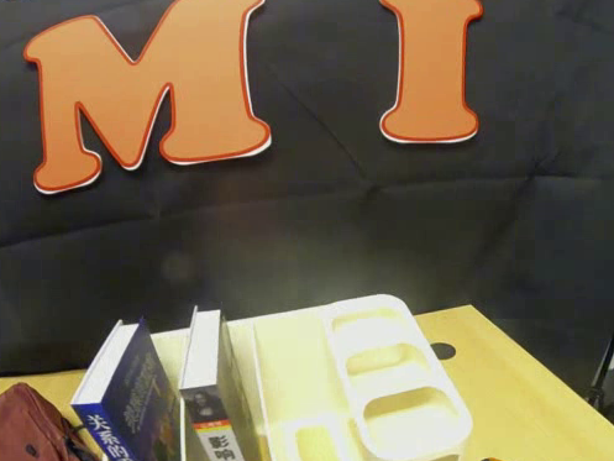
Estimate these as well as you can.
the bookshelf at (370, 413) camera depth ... 325 mm
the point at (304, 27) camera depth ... 480 mm
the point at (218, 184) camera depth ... 548 mm
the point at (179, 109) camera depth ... 493 mm
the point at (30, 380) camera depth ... 611 mm
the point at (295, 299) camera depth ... 646 mm
